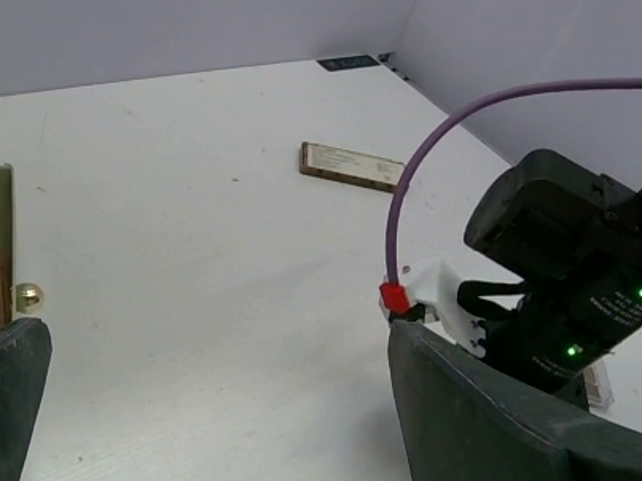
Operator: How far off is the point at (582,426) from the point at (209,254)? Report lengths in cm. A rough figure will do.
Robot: From the point at (209,254) to the point at (582,426) it is 52 cm.
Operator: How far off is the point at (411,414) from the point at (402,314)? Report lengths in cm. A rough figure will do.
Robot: From the point at (402,314) to the point at (411,414) it is 31 cm.
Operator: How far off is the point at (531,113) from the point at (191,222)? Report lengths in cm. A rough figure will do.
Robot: From the point at (191,222) to the point at (531,113) it is 53 cm.
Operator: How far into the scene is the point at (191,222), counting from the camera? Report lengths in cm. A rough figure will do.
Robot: Seen from the camera, the point at (191,222) lies at a depth of 62 cm.
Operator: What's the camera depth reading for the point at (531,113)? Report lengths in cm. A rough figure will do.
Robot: The estimated depth of the point at (531,113) from the camera is 91 cm.
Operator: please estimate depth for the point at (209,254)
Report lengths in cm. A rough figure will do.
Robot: By my estimate, the point at (209,254) is 59 cm from the camera.
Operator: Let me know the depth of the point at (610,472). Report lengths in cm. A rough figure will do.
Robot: The distance from the camera to the point at (610,472) comes out to 6 cm.
